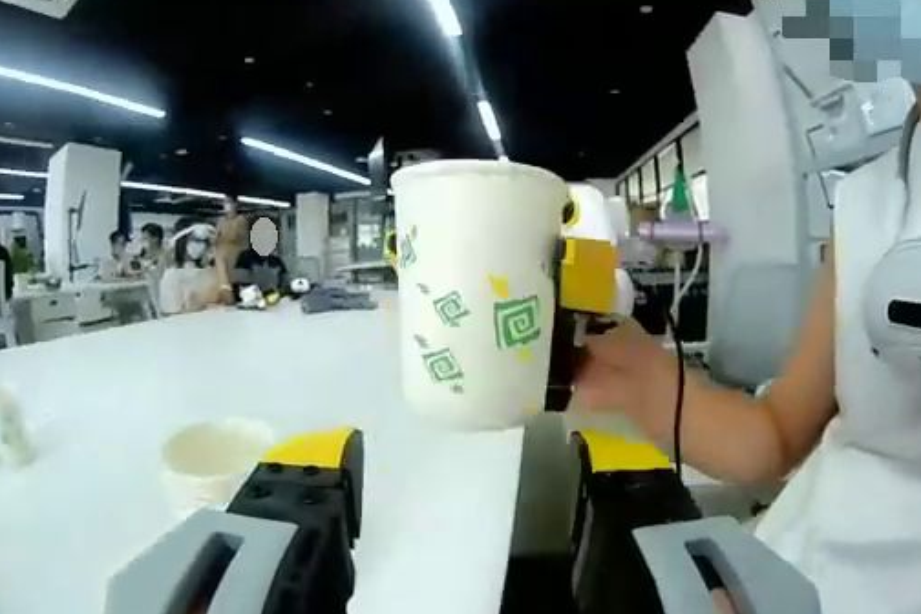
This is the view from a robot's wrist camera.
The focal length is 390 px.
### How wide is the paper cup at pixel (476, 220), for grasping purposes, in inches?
I'd say 1.9 inches.

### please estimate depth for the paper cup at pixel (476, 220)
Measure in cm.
Roughly 10.6 centimeters.

